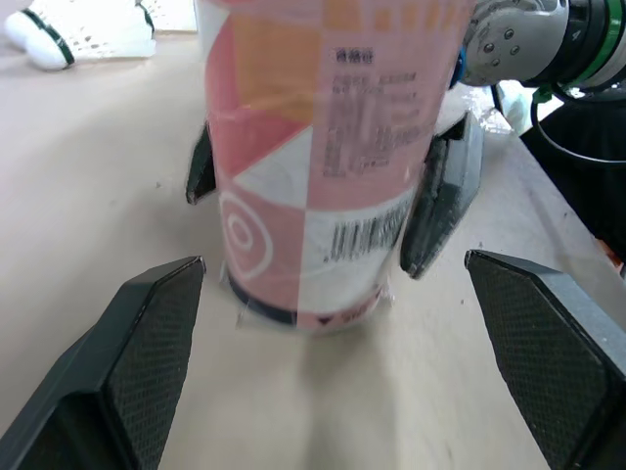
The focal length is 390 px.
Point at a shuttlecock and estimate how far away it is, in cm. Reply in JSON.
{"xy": [113, 29], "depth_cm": 30.5}
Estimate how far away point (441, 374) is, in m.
0.125
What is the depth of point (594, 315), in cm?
6.4
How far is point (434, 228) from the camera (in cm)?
11.8
